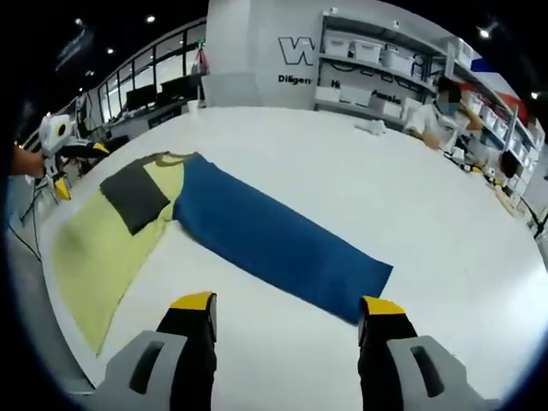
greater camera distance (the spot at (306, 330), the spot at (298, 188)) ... The spot at (298, 188)
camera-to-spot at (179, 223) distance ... 23.4 cm
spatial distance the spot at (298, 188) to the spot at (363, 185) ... 13.2 cm
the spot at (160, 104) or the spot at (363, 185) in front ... The spot at (363, 185)
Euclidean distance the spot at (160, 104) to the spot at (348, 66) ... 265.7 cm
